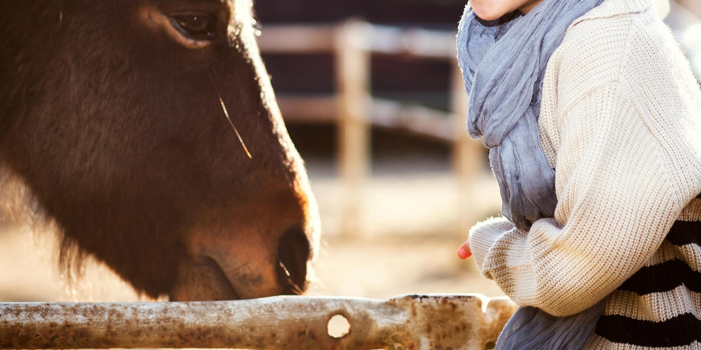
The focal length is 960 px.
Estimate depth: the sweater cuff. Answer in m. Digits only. 1.54
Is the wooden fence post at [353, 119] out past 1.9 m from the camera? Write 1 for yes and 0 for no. 1
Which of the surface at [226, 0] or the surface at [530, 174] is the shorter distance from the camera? surface at [530, 174]
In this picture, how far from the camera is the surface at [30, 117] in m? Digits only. 1.79
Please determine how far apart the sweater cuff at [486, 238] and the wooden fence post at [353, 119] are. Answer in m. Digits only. 3.07
